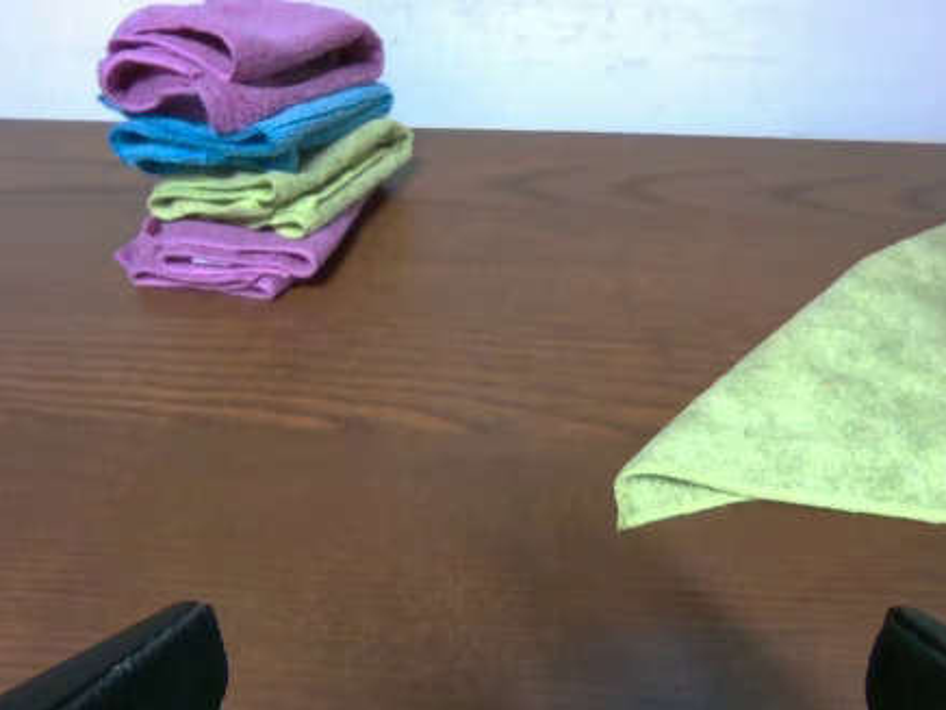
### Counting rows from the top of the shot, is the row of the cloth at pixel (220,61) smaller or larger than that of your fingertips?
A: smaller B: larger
A

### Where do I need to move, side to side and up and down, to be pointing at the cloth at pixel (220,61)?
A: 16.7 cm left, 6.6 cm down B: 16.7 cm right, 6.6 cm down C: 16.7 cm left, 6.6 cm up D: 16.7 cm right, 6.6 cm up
C

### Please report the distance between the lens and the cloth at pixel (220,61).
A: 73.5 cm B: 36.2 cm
B

